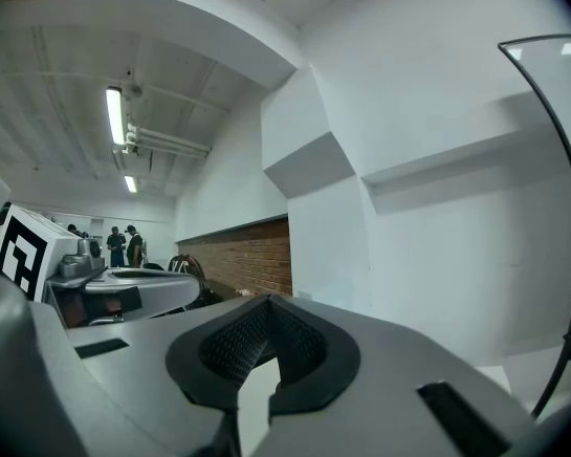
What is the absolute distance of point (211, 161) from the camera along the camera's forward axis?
7.101 ft

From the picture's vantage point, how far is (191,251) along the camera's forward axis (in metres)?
3.47

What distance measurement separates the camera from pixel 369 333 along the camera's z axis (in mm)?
61

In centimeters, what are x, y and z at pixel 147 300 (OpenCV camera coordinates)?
(-9.9, 5.5, 8.7)

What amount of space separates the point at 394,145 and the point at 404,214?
298 mm

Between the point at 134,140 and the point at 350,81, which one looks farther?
the point at 134,140

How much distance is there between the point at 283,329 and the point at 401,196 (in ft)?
2.52

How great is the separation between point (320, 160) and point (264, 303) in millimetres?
637

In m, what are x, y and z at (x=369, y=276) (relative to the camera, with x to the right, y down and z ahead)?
(0.314, 0.181, 0.554)

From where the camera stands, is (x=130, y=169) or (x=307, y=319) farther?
(x=130, y=169)

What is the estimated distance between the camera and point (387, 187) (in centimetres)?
66.5

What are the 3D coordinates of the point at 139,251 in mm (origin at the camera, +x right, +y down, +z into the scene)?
(-3782, 673, 3191)

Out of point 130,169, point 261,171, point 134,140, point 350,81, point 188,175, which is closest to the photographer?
point 350,81

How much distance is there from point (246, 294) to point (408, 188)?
4.724ft

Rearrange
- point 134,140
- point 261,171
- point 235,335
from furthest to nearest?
point 134,140 → point 261,171 → point 235,335

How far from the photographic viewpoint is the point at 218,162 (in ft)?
6.31

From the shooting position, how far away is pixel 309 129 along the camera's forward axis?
57.5 centimetres

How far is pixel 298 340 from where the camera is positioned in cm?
8.0

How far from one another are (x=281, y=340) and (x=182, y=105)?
2.87 meters

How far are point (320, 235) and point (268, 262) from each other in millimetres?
696

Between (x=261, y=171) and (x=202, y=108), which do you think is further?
(x=202, y=108)

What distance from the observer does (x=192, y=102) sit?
1527 millimetres

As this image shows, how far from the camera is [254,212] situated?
122.8 centimetres
